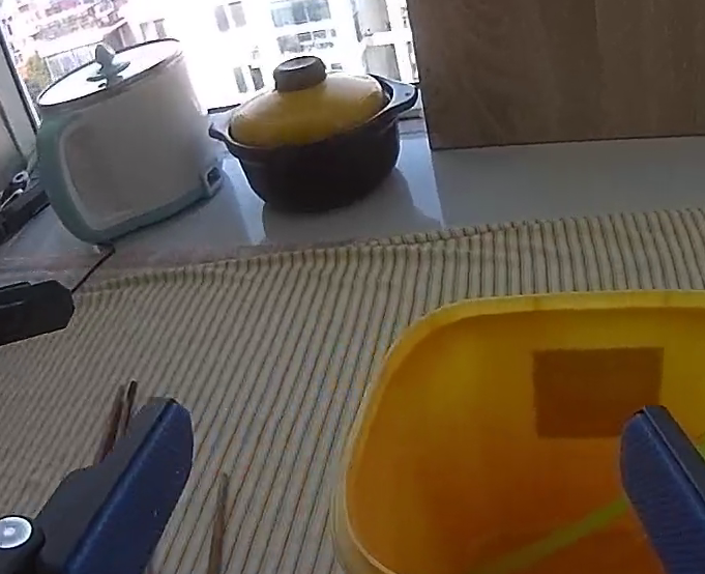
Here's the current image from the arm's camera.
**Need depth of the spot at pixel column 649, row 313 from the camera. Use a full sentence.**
The range from the camera to the spot at pixel column 649, row 313 is 20 centimeters.

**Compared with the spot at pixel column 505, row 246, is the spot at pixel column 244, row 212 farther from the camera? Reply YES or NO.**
YES

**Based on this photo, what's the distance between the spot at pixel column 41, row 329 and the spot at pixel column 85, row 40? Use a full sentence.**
The estimated distance from the spot at pixel column 85, row 40 to the spot at pixel column 41, row 329 is 68 centimeters.

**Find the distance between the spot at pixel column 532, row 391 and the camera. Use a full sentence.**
In camera coordinates, the spot at pixel column 532, row 391 has a depth of 24 centimeters.

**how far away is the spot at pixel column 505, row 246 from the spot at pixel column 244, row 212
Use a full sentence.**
As the crow flies, the spot at pixel column 244, row 212 to the spot at pixel column 505, row 246 is 26 centimeters.

